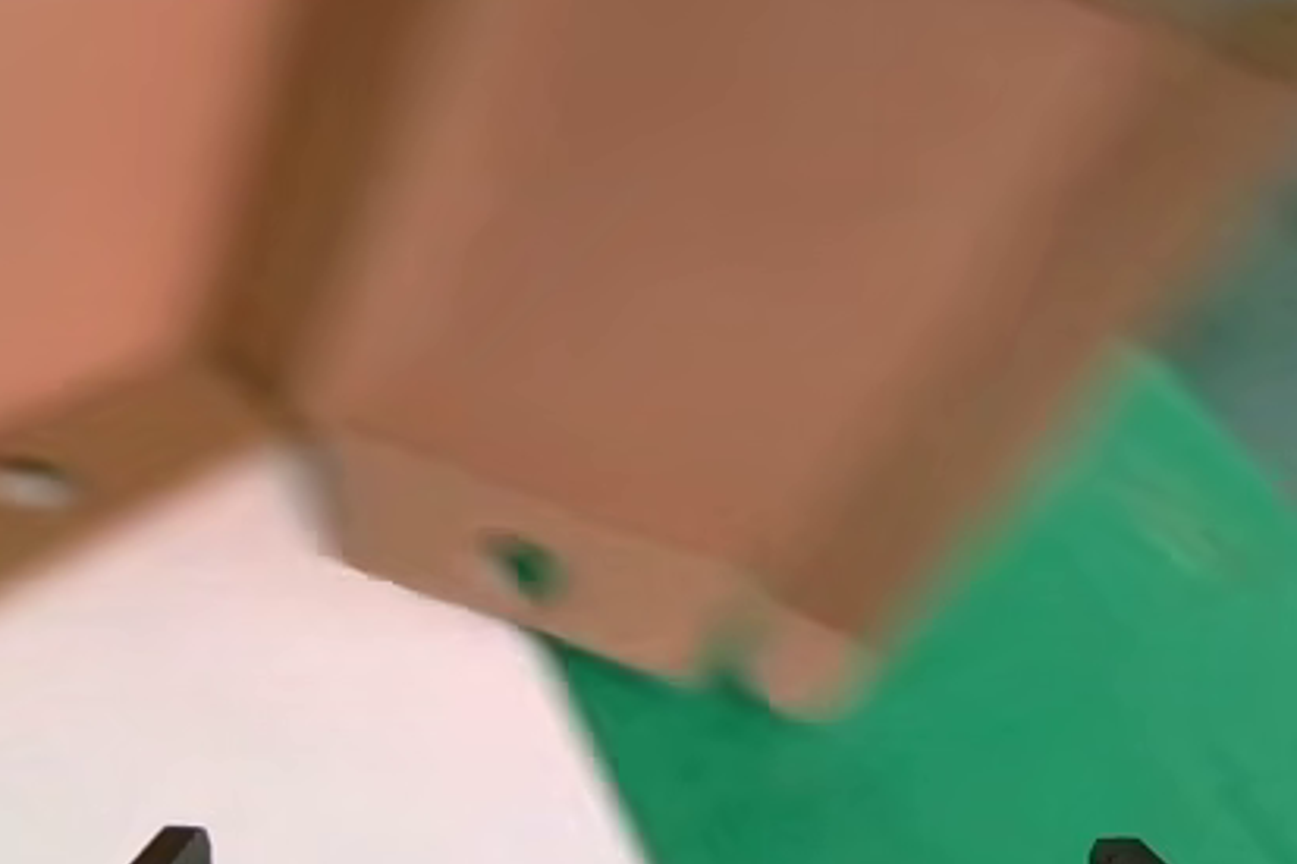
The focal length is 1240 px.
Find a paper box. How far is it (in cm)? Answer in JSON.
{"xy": [802, 155], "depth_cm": 34.1}
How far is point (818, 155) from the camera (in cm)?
34.0
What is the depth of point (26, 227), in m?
0.341
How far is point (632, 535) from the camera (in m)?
0.424
